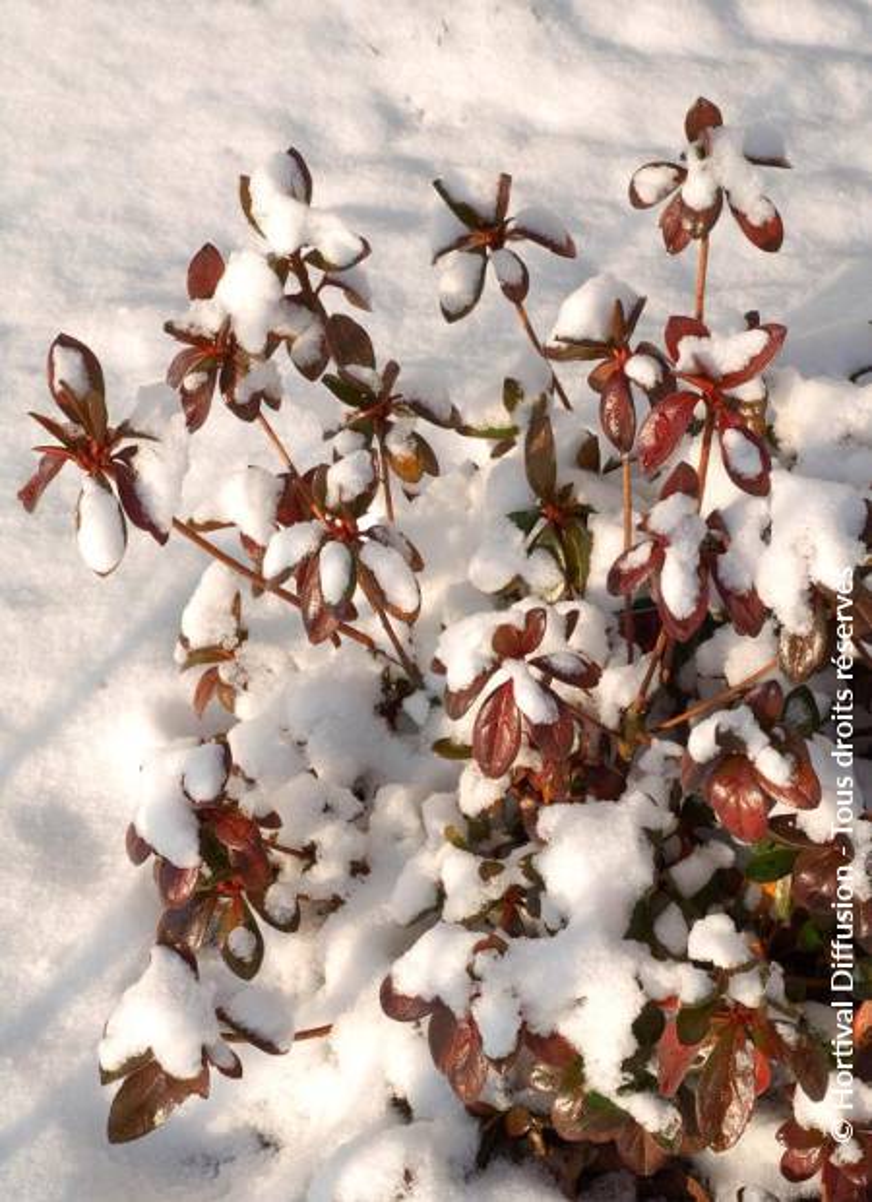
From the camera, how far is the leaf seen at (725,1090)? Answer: 18.1 in
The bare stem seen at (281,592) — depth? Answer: 21.4 in
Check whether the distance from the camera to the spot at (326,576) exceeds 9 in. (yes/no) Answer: Yes
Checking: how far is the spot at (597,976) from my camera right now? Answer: 19.0 in
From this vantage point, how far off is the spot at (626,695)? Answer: 21.6 in
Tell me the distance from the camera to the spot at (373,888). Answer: 22.7 in
